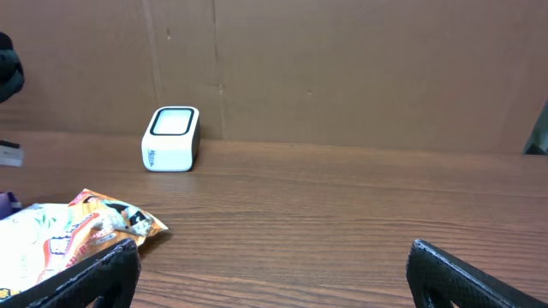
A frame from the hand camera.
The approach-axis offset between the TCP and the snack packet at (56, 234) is 159 millimetres.
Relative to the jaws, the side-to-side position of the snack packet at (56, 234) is 233 millimetres left.
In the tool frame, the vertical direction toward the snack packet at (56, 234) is down.
